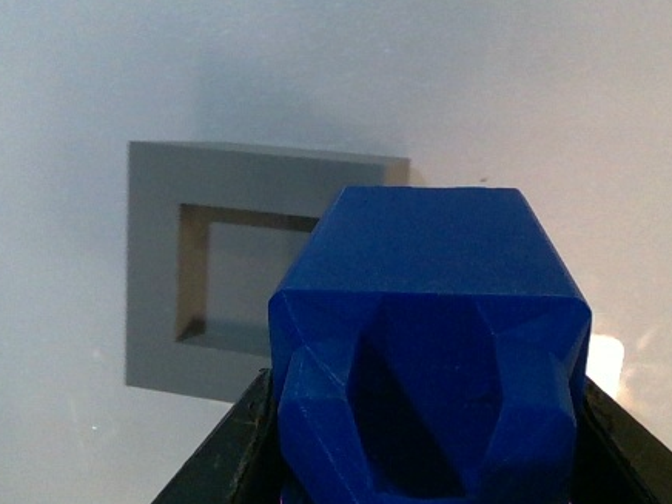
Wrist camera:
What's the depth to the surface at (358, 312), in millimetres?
84 mm
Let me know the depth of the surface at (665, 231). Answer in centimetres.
25.5 cm
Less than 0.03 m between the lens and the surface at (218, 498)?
no
